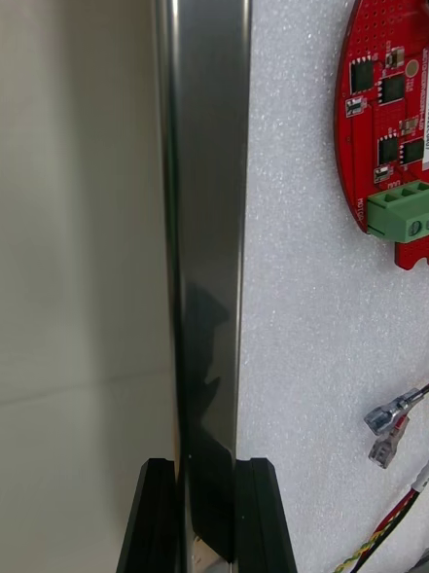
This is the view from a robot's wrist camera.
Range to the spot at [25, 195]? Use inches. about 3.8 in
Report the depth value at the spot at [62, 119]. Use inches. about 3.7 in
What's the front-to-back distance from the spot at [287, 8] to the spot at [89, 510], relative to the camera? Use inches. about 2.0 in
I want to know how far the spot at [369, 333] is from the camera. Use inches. about 6.5 in
